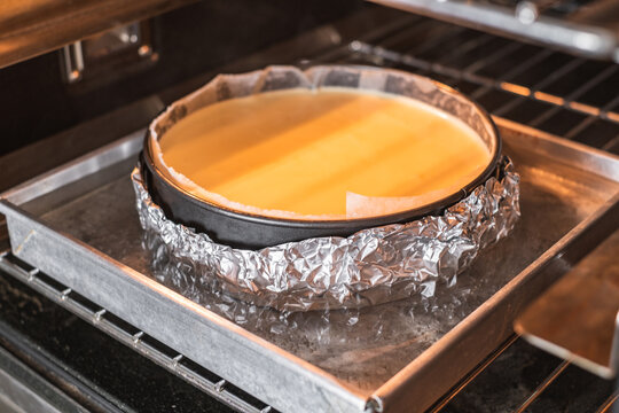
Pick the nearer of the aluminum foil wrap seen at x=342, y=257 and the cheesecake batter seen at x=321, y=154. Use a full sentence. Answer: Between the aluminum foil wrap seen at x=342, y=257 and the cheesecake batter seen at x=321, y=154, the one more in the foreground is the aluminum foil wrap.
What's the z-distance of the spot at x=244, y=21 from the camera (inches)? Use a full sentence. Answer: The spot at x=244, y=21 lies at roughly 44.3 inches from the camera.
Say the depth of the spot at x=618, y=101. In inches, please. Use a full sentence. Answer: The camera sees the spot at x=618, y=101 at a depth of 43.8 inches.
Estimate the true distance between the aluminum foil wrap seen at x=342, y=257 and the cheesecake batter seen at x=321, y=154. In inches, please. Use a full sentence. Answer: The estimated distance from the cheesecake batter seen at x=321, y=154 to the aluminum foil wrap seen at x=342, y=257 is 6.2 inches.
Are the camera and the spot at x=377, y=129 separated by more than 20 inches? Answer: yes
